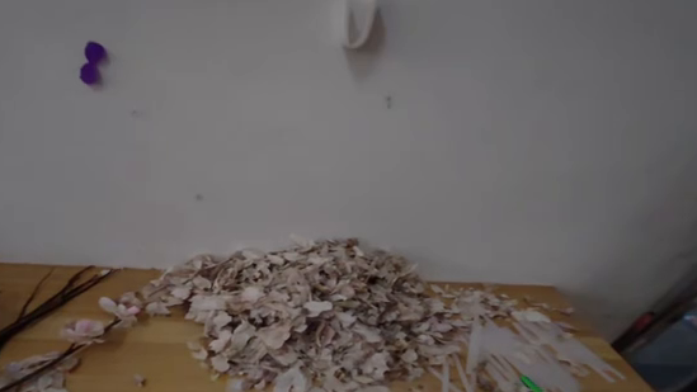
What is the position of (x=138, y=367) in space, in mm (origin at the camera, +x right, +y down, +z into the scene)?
(-267, 288, 444)

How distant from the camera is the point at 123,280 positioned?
61.4 centimetres

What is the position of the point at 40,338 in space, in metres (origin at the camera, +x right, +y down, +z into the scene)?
(-0.416, 0.253, 0.467)

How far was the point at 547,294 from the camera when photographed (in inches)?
29.20

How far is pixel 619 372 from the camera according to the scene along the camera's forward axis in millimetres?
559

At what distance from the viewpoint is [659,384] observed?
112.8 cm

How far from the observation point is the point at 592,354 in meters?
0.592

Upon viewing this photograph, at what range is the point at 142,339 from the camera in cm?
49.3

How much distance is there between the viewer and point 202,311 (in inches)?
20.42

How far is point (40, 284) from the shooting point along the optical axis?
570mm

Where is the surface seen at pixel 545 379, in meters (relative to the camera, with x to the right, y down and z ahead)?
(0.266, 0.331, 0.523)

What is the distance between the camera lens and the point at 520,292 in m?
0.733
